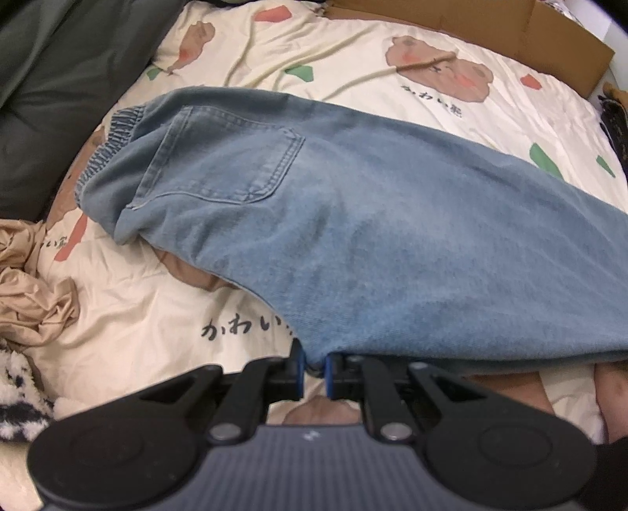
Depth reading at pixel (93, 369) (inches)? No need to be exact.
9 inches
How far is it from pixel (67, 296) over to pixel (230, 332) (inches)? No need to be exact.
8 inches
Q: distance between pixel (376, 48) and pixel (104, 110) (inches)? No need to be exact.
19 inches
